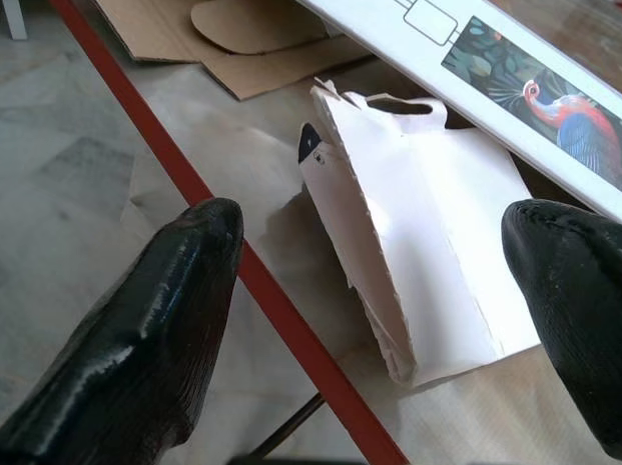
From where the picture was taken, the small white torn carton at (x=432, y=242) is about 0.126 metres away.
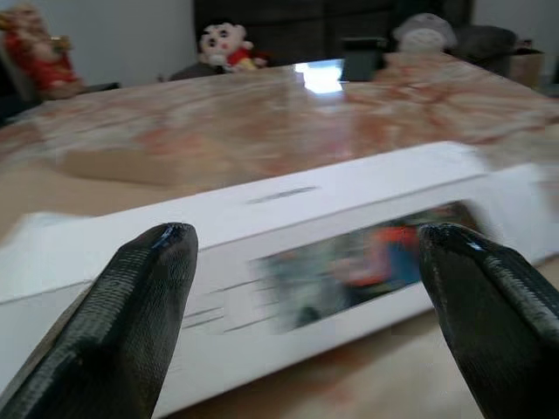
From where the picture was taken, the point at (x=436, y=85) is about 0.530 metres away.
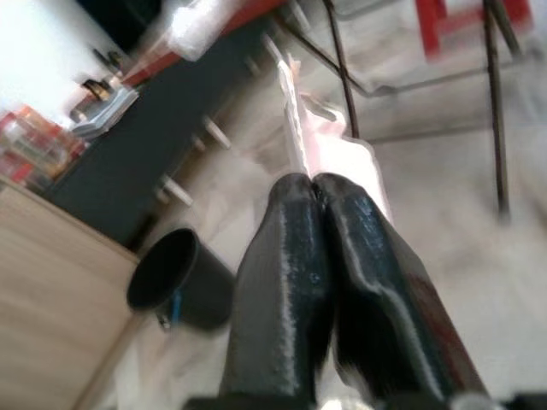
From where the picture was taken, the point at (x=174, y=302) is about 0.937 metres away.
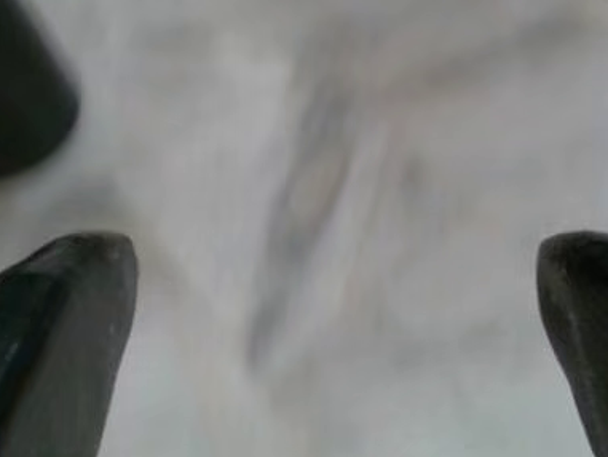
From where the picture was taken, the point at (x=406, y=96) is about 0.855 metres away.
